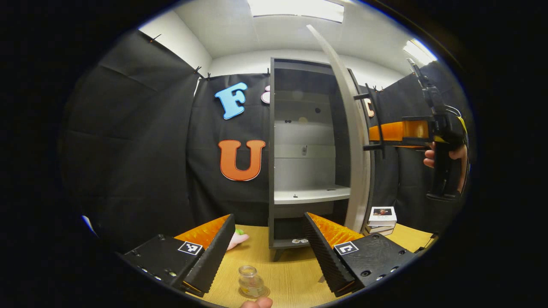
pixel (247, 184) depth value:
80.9 cm.
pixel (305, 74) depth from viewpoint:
48.9 cm.
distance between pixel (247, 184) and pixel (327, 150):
51.3 cm.
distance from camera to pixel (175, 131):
71.0 cm.
